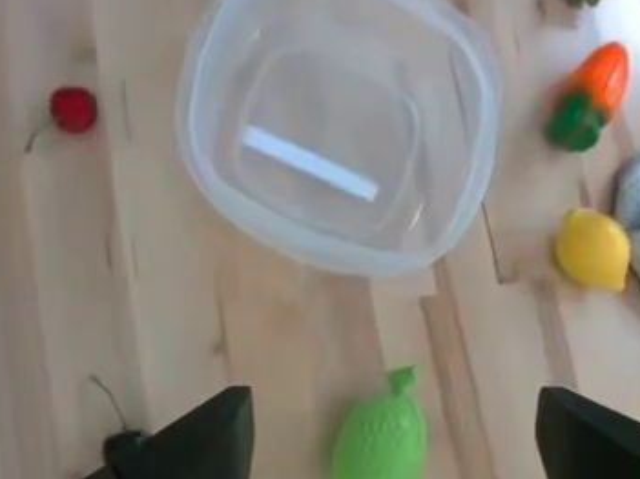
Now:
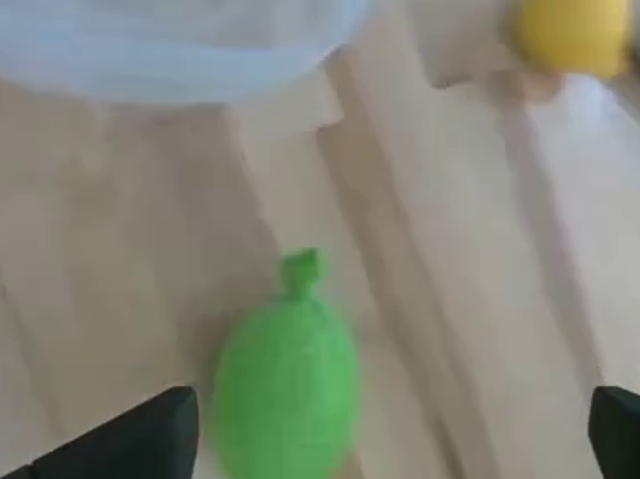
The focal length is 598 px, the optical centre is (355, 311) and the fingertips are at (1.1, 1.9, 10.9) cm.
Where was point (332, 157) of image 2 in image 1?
[428, 315]
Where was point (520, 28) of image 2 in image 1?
[558, 256]
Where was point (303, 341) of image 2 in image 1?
[397, 419]
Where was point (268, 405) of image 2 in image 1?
[370, 453]
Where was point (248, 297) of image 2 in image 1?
[364, 392]
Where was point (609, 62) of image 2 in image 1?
[617, 283]
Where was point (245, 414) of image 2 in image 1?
[355, 456]
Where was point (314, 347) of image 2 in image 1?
[403, 423]
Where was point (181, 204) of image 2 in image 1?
[334, 329]
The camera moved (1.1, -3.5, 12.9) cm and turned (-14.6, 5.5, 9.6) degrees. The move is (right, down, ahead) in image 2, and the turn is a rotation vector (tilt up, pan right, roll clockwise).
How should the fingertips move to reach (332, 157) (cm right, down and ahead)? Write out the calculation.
In image 1: (428, 315)
Lens distortion: small
Corrected for the turn = (428, 315) rotated by (14.6, -5.5, -9.6) degrees = (358, 153)
Disparity in x = 358 − 332 = 26 px
Pixels from centre = 358 − 355 = 3 px
Depth = (focal length × move right − pixels from centre × move ahead) / disparity = (598 × 1.1 − 3 × 12.9) / 26 = (657.8 − 38.7) / 26 = 619.1 / 26 = 23.8 cm
Right of the camera = (x − centre x) × depth / focal length = (332 − 355) × 23.8 / 598 = -0.9 cm
Down from the camera = (y − centre y) × depth / focal length = (157 − 311) × 23.8 / 598 = -6.1 cm
From the fingertips = (right, down, depth) − fingertips = (-0.9, -6.1, 23.8) − (1.1, 1.9, 10.9) = (-2.0, -8.0, 12.9) cm
If I closed now, would that point be between the fingertips? no
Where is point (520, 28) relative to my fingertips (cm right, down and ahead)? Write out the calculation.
In image 1: (558, 256)
Lens distortion: small
Corrected for the turn = (558, 256) rotated by (14.6, -5.5, -9.6) degrees = (481, 69)
Disparity in y = 69 − 28 = 41 px
Pixels from centre = 69 − 311 = -242 px
Depth = (focal length × move down − pixels from centre × move ahead) / disparity = (598 × (-3.5) − (-242) × 12.9) / 41 = (-2093 − (-3121.8)) / 41 = 1028.8 / 41 = 25.1 cm
Right of the camera = (x − centre x) × depth / focal length = (520 − 355) × 25.1 / 598 = 6.9 cm
Down from the camera = (y − centre y) × depth / focal length = (28 − 311) × 25.1 / 598 = -11.9 cm
From the fingertips = (right, down, depth) − fingertips = (6.9, -11.9, 25.1) − (1.1, 1.9, 10.9) = (5.8, -13.8, 14.2) cm
If I closed now, would that point be between the fingertips? no
